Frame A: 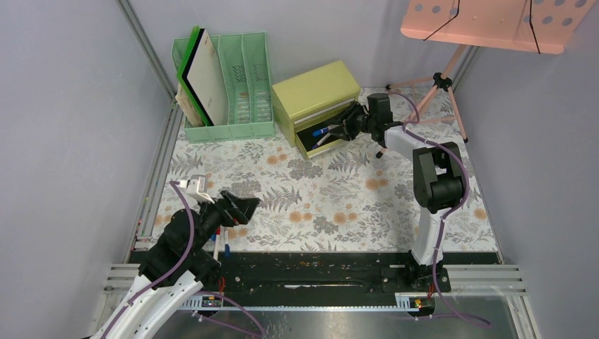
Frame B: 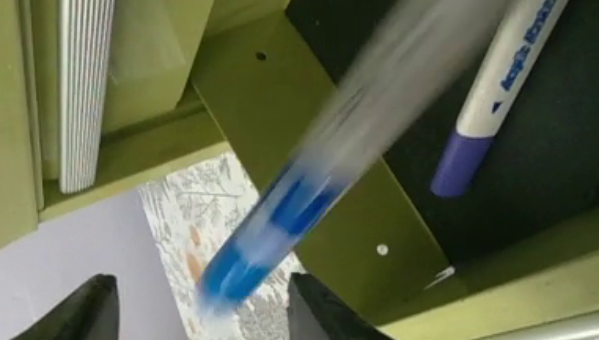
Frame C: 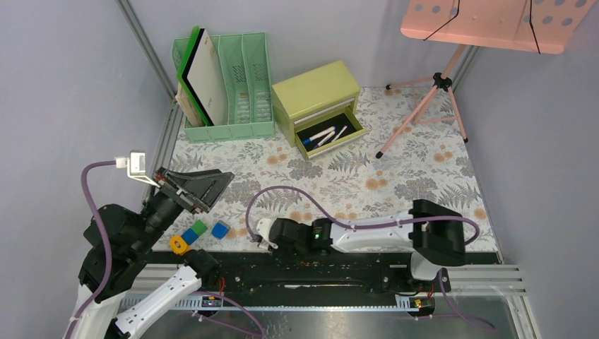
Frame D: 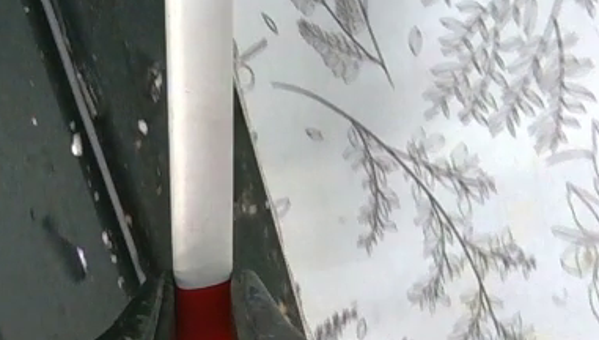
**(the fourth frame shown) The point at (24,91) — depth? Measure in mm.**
165 mm.

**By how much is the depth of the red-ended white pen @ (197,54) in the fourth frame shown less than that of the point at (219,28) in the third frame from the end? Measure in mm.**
146 mm.

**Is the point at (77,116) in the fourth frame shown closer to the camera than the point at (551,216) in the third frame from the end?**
Yes.

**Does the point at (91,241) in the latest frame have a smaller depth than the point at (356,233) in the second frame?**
Yes.

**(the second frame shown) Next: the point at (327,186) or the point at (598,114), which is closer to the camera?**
The point at (327,186).

